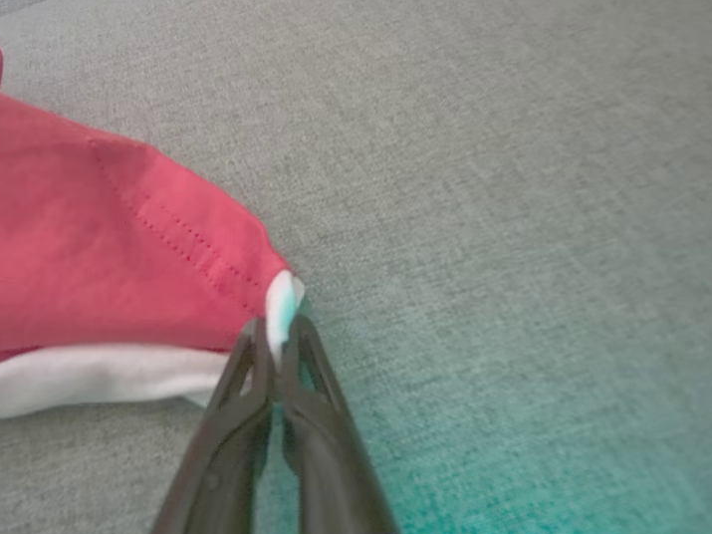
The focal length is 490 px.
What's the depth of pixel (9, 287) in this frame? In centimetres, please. 9.1cm
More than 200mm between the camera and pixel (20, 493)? No
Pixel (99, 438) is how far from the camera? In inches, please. 3.5in
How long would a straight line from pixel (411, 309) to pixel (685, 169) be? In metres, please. 0.072m
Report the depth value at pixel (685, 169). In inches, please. 4.9in
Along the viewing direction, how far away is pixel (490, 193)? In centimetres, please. 12.3cm
